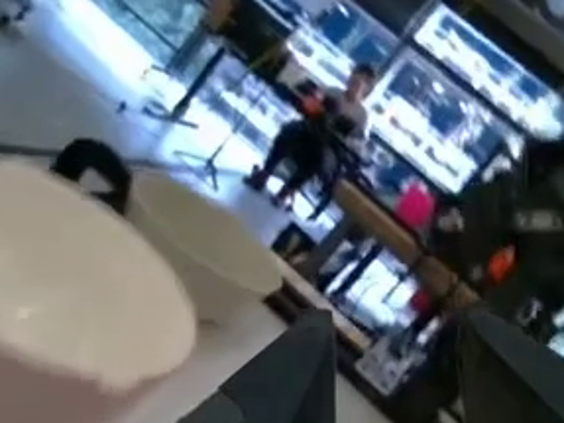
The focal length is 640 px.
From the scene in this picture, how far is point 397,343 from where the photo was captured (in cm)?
74.5

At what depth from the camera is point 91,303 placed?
0.41 m

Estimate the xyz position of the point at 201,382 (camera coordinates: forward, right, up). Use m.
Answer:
(0.539, -0.066, -0.144)

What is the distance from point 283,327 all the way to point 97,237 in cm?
36.9

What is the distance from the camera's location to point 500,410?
0.268 ft

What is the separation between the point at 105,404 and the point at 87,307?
0.334ft

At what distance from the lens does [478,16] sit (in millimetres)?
3976

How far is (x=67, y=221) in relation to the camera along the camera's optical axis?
16.24 inches

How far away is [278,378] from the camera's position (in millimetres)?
79

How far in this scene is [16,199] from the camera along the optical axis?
396 millimetres

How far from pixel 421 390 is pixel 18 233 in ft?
1.55

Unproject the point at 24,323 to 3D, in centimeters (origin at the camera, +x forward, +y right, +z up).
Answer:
(38.6, -15.0, -6.6)

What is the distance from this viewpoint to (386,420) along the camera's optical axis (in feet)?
2.27

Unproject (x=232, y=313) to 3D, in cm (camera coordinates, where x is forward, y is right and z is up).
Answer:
(61.1, -4.5, -9.8)

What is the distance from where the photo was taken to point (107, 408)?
0.32m
